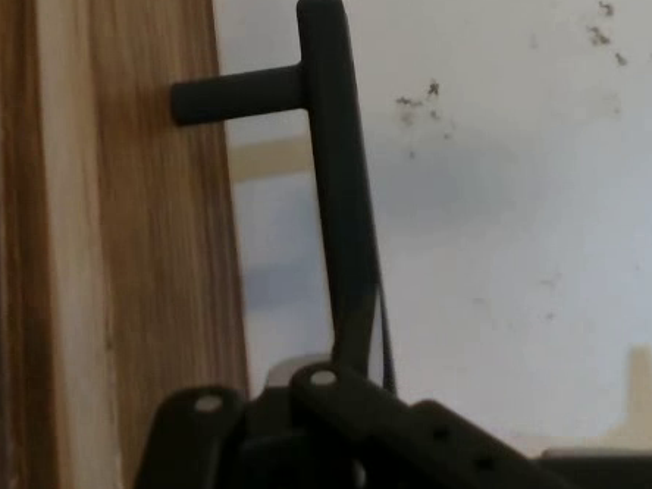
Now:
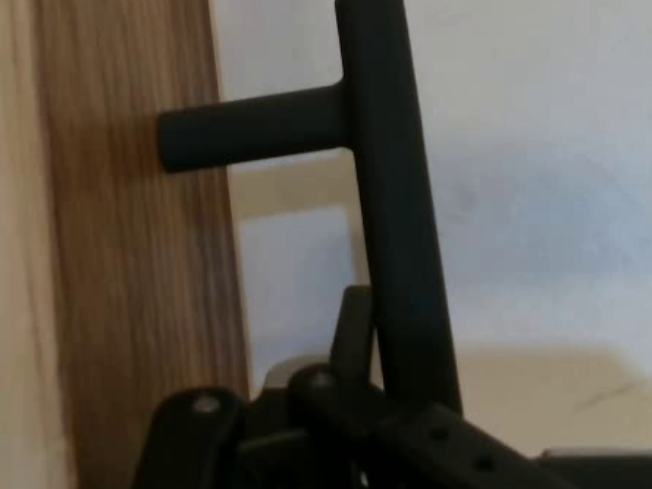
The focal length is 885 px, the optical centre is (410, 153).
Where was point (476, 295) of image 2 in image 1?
out of view
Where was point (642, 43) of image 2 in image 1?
out of view
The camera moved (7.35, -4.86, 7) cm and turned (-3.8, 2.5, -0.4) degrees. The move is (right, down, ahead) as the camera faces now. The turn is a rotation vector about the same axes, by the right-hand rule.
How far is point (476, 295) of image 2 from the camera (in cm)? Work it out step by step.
Match in image 1: out of view, so can't triangulate
Depth ≈ 24.4 cm
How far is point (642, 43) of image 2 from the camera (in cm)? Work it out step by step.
Match in image 1: out of view, so can't triangulate
Depth ≈ 25.1 cm
